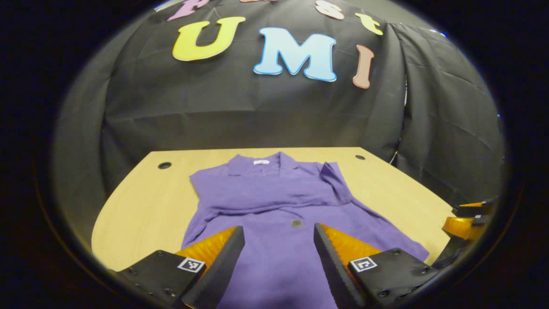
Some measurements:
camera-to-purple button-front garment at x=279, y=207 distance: 31.8cm.
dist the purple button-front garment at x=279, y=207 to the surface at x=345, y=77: 76.4cm.
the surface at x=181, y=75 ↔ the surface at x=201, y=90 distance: 15.5cm.
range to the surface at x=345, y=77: 63.5cm.
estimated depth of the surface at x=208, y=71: 54.3cm.
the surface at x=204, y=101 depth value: 59.1cm.
